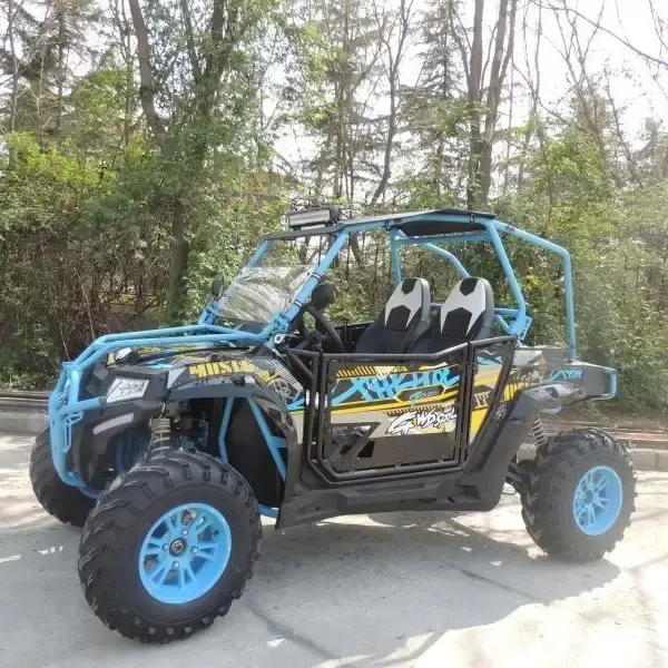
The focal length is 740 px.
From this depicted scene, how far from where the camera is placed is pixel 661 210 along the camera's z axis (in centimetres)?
1020

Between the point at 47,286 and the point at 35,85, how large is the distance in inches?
459

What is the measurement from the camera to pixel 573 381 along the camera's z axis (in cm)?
466

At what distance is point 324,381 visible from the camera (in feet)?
12.0

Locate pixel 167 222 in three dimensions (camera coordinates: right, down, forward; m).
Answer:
(-2.30, -1.54, 10.15)

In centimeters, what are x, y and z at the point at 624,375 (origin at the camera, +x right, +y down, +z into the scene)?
(360, 52, 914)

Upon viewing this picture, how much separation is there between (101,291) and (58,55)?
40.6ft

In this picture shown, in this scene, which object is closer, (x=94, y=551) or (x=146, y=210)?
(x=94, y=551)

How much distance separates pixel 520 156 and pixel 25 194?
724cm

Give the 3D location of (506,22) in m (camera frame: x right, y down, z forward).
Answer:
(2.94, -5.32, 12.57)

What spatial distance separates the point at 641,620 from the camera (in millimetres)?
3576

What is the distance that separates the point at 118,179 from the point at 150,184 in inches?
26.0

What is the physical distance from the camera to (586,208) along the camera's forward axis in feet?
33.4

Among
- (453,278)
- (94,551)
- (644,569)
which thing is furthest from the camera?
(453,278)

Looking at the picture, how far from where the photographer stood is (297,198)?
38.1 ft

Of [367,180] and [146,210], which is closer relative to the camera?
[146,210]

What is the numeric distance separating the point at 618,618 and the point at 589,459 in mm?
1026

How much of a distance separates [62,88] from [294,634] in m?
18.8

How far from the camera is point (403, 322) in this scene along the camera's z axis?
493cm

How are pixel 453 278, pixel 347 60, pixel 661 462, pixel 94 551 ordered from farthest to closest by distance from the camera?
pixel 347 60 → pixel 453 278 → pixel 661 462 → pixel 94 551

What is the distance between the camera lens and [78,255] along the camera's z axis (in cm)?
1016

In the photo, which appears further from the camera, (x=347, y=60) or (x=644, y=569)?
(x=347, y=60)

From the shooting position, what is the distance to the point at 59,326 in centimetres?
1022
